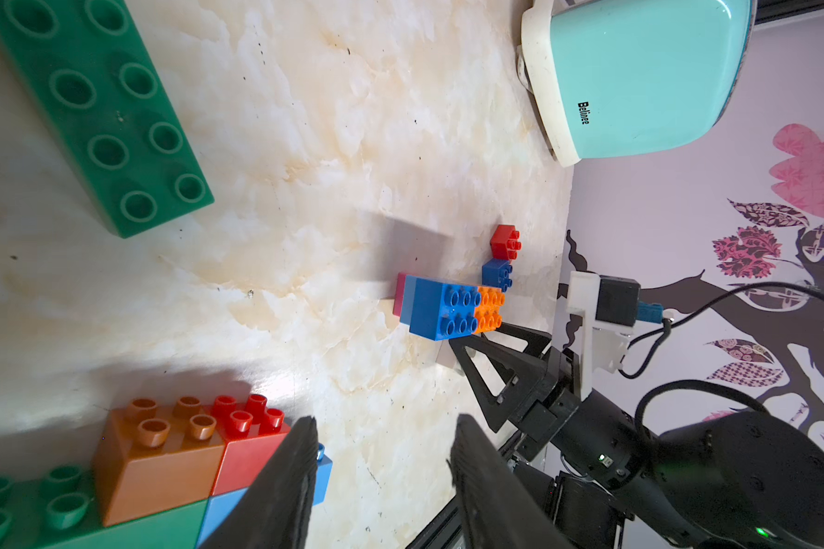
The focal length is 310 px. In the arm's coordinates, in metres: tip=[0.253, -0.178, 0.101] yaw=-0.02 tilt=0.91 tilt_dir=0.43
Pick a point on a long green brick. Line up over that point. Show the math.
Long green brick: pixel (67, 37)
Going straight down, the gripper lands at: (246, 356)
Error right in the image ≈ -0.054 m
Error up in the image ≈ 0.107 m
Image right, in the arm's axes = (cos(yaw), sin(yaw)) = (cos(-0.02), sin(-0.02)) = (1.000, -0.020)
Image up, in the arm's axes = (-sin(yaw), cos(yaw)) = (0.020, 1.000)
Move = error right * image right + error up * image up = -0.054 * (1.000, -0.020) + 0.107 * (0.020, 1.000) = (-0.052, 0.108) m
New position = tip + move = (0.253, -0.178) + (-0.052, 0.108) = (0.201, -0.070) m
Length of the move = sqrt((-0.052)^2 + 0.108^2) = 0.120 m
Already lined up (within 0.02 m)? 0.120 >= 0.02, so no
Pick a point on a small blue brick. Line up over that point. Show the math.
Small blue brick: pixel (445, 302)
Going straight down, the gripper lands at: (246, 356)
Error right in the image ≈ 0.090 m
Error up in the image ≈ 0.017 m
Image right, in the arm's axes = (cos(yaw), sin(yaw)) = (cos(-0.02), sin(-0.02)) = (1.000, -0.020)
Image up, in the arm's axes = (-sin(yaw), cos(yaw)) = (0.020, 1.000)
Move = error right * image right + error up * image up = 0.090 * (1.000, -0.020) + 0.017 * (0.020, 1.000) = (0.090, 0.015) m
New position = tip + move = (0.253, -0.178) + (0.090, 0.015) = (0.343, -0.163) m
Length of the move = sqrt(0.090^2 + 0.015^2) = 0.091 m
Already lined up (within 0.02 m)? 0.091 >= 0.02, so no
